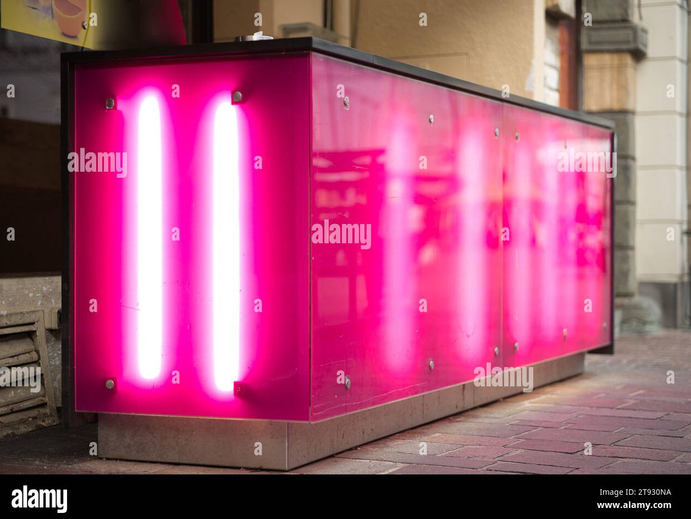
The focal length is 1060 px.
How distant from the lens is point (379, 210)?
6126 mm

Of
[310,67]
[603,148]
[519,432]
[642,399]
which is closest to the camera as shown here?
[310,67]

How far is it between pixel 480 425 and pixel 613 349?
3378 mm

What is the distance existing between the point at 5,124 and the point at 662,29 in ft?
33.6

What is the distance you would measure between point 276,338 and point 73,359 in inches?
47.7

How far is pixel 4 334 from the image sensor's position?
6.82 metres

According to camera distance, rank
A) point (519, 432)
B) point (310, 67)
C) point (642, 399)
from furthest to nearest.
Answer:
point (642, 399)
point (519, 432)
point (310, 67)

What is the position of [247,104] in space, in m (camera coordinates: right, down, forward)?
(-0.51, -0.81, 5.51)

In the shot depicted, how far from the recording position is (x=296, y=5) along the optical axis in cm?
977

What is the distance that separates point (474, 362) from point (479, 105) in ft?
5.84

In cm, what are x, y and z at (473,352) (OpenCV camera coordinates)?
(89, 64, 731)

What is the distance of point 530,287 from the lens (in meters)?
8.26

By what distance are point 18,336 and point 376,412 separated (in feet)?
7.95

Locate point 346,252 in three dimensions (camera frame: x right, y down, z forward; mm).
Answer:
(3, -36, 5770)

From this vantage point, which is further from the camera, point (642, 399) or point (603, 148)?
point (603, 148)

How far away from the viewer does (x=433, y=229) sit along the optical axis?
679 centimetres

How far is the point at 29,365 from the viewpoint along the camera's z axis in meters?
6.91

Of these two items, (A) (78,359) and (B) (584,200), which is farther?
(B) (584,200)

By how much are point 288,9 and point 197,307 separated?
4.80m

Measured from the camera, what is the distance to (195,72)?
5.60 metres

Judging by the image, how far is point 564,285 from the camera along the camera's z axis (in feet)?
29.4

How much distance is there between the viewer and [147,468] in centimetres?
566
